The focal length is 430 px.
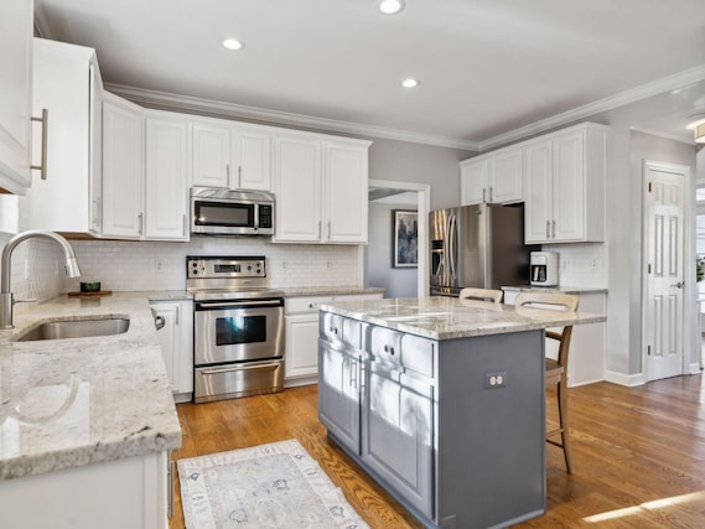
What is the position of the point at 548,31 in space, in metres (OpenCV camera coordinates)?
(1.27, -1.52, 2.87)

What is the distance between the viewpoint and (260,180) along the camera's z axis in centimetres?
389

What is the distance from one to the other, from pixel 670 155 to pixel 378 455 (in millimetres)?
4244

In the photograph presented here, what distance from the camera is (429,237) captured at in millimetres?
5138

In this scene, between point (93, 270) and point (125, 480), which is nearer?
point (125, 480)

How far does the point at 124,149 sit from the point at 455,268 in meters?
3.30

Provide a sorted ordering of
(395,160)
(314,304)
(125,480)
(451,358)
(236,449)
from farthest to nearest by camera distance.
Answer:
(395,160) > (314,304) > (236,449) > (451,358) > (125,480)

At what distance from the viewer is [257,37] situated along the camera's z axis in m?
2.89

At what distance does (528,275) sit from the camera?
469 cm

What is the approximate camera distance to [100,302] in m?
2.76

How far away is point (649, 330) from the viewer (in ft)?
13.7

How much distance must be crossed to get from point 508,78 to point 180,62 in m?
2.59

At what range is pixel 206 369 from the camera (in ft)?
11.3

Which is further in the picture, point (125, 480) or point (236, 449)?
point (236, 449)

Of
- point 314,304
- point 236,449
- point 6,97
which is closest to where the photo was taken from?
point 6,97

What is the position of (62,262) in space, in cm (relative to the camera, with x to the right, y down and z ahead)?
(-234, -2, 342)

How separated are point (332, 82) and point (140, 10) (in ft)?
5.01

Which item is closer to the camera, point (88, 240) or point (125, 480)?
point (125, 480)

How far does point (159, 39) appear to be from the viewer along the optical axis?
9.41ft

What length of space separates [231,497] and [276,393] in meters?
1.67

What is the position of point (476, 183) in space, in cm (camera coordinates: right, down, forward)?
(146, -95, 516)

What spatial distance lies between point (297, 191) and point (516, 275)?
241 cm

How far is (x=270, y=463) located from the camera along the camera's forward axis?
2389 mm
